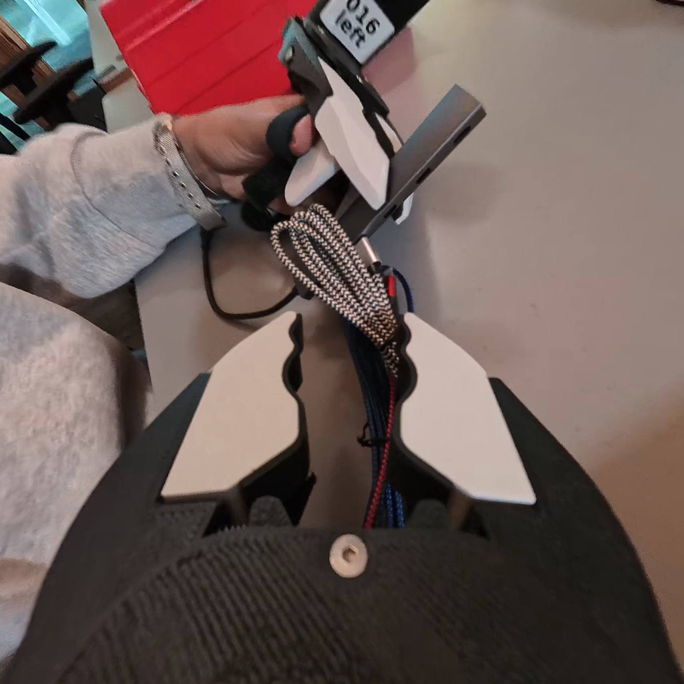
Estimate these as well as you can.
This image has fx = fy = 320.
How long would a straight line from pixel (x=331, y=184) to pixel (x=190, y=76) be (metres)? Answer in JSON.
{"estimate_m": 0.197}
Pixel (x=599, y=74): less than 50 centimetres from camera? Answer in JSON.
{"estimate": true}
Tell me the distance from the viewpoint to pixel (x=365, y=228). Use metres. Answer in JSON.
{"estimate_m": 0.149}
